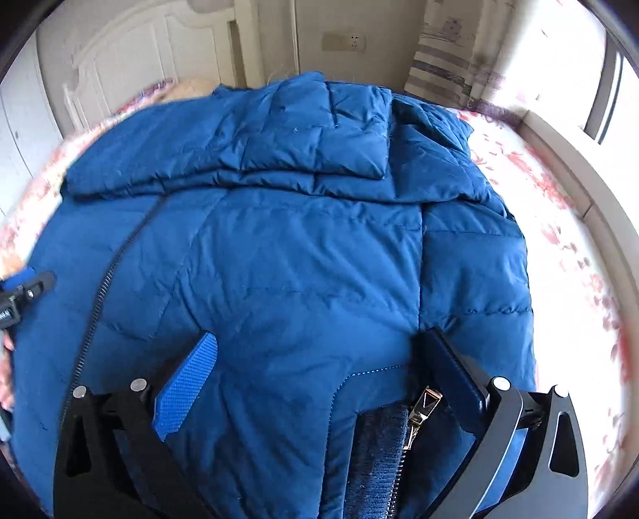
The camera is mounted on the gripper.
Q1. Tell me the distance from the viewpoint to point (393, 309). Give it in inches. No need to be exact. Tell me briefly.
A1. The camera sees point (393, 309) at a depth of 4 inches.

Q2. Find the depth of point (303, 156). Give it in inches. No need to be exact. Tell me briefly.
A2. The camera is separated from point (303, 156) by 6 inches.

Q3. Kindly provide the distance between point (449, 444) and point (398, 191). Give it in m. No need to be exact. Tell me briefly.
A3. The segment joining point (449, 444) and point (398, 191) has a length of 0.14 meters.

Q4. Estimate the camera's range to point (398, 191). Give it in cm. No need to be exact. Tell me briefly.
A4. The camera is separated from point (398, 191) by 14 centimeters.

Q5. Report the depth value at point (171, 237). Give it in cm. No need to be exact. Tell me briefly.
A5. From where the picture was taken, point (171, 237) is about 14 centimeters away.

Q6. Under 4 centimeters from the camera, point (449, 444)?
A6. No.

